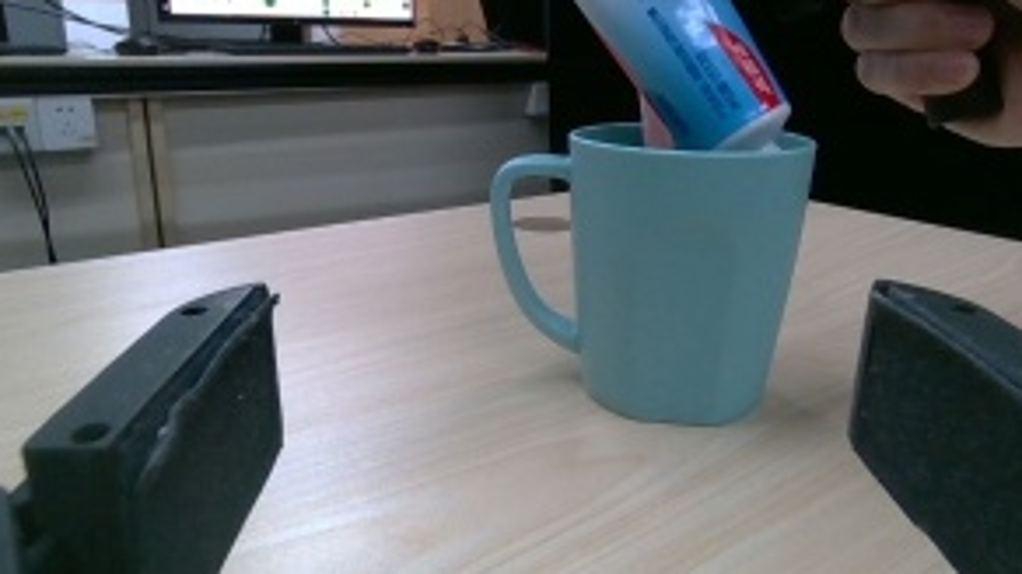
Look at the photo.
**Would a finger opening of 46 mm be too small for the cup? Answer yes or no.**
Yes

**From what you can see on screen, is the toothpaste tube up or down from the cup?**
Up

**Considering only horizontal position, should the cup be moved right or left to be centred in the frame?**
Left

